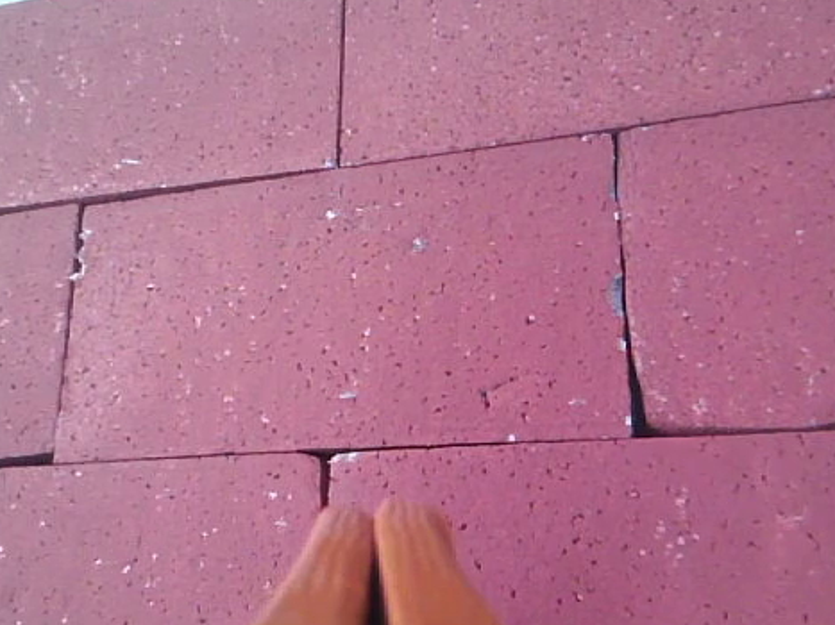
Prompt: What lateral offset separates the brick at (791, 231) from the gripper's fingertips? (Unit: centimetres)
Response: right: 14.4cm

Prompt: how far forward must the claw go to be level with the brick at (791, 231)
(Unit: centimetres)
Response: 19.7cm

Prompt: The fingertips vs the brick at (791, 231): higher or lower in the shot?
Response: lower

